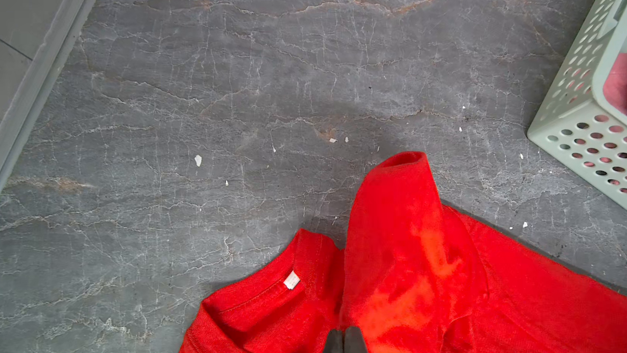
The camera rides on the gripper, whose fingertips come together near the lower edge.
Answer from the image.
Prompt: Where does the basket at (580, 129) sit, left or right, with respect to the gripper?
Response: right

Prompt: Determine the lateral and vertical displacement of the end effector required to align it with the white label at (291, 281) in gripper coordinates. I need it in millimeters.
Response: left: 46 mm / down: 71 mm

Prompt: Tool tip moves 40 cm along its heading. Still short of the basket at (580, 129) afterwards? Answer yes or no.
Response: no

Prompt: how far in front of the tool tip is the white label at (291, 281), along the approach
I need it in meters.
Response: 0.111 m

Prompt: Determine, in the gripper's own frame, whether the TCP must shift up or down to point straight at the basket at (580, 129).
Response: up

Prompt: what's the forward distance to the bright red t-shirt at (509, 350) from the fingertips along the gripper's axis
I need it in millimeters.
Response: 91 mm

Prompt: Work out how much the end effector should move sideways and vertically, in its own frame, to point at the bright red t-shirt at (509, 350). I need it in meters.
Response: right: 0.157 m / down: 0.135 m

